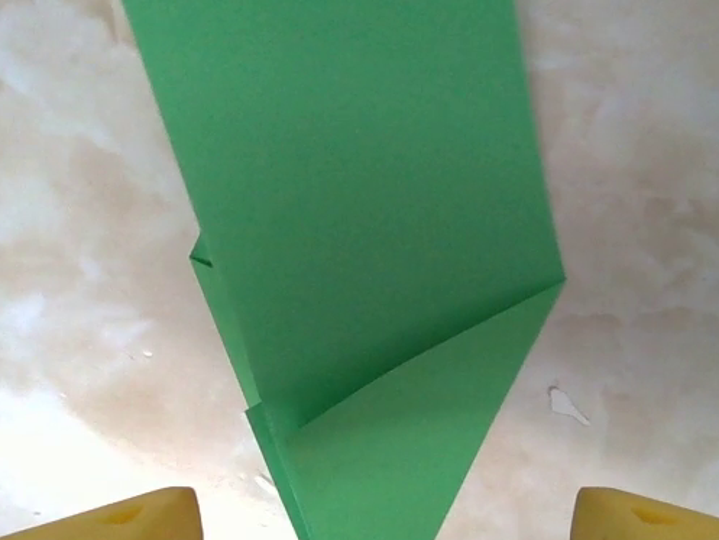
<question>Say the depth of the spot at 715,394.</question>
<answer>~0.171 m</answer>
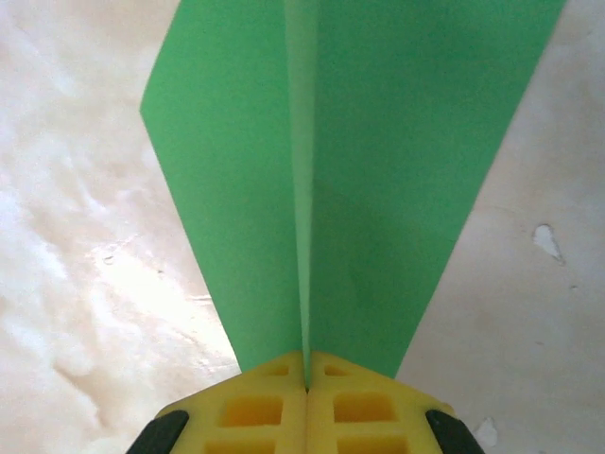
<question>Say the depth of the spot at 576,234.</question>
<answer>~0.098 m</answer>
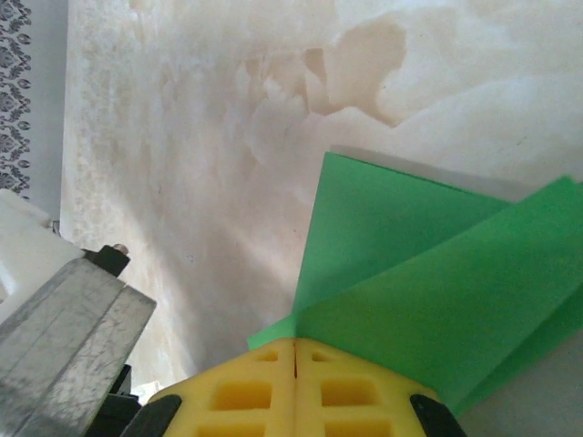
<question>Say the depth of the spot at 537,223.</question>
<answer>~0.065 m</answer>
